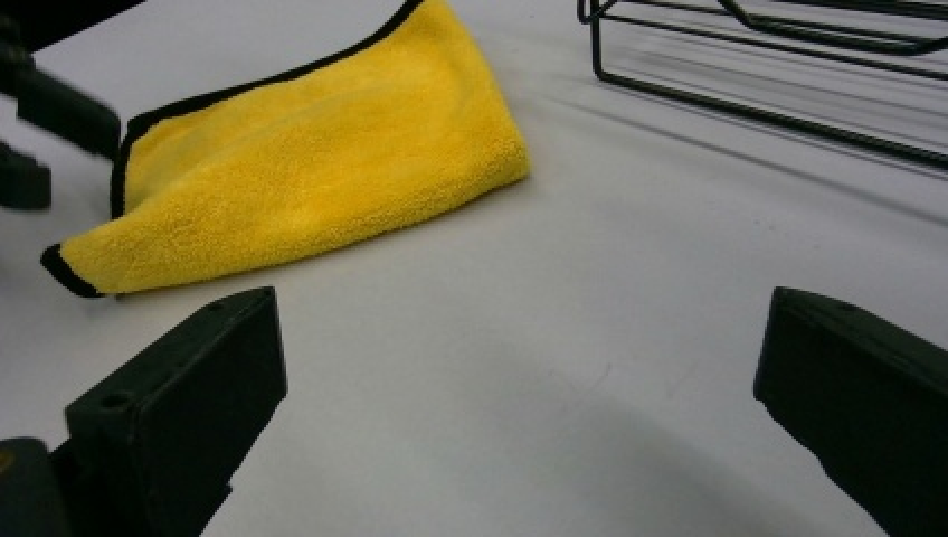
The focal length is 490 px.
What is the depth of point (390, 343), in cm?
17.3
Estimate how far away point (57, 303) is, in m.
0.224
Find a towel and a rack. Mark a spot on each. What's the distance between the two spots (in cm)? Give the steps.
Towel: pixel (294, 162), depth: about 22.7 cm
Rack: pixel (835, 32), depth: about 23.6 cm
Gap in the image plane: about 26.9 cm
Depth gap = 23.6 - 22.7 = 0.9 cm
Total distance = sqrt(gap in the image plane^2 + depth gap^2) = sqrt(26.9^2 + 0.9^2) = 26.9 cm
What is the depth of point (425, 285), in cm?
18.6
